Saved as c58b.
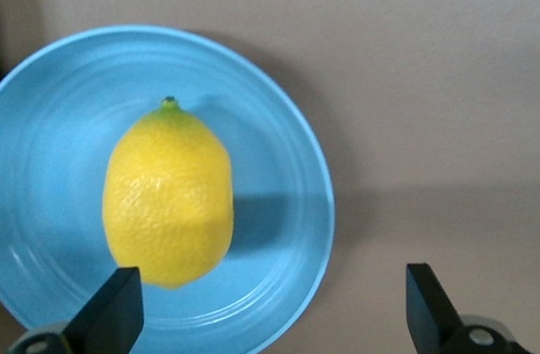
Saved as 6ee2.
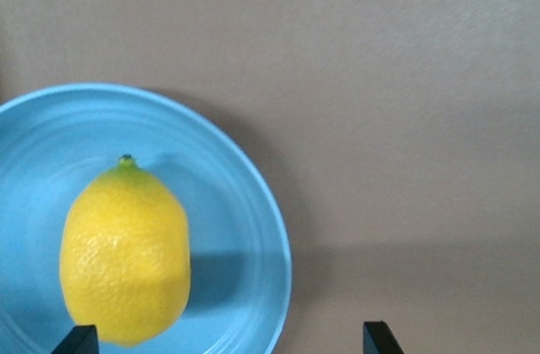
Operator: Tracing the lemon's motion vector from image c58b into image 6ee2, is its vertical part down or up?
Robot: down
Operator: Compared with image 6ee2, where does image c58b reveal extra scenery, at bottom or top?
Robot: bottom
